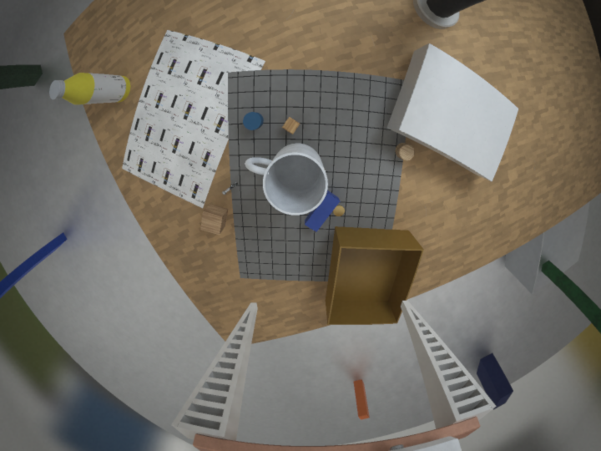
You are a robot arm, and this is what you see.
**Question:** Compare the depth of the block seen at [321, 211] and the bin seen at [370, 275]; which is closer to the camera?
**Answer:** block

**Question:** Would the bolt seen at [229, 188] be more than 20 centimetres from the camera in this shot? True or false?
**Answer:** True

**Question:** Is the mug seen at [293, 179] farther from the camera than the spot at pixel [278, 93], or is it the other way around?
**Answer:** mug seen at [293, 179]

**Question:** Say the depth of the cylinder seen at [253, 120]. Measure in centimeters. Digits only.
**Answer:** 37.2

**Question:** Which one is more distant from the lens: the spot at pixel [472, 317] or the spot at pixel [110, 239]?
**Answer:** spot at pixel [472, 317]

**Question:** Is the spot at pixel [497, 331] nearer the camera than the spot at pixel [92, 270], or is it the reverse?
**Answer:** spot at pixel [92, 270]

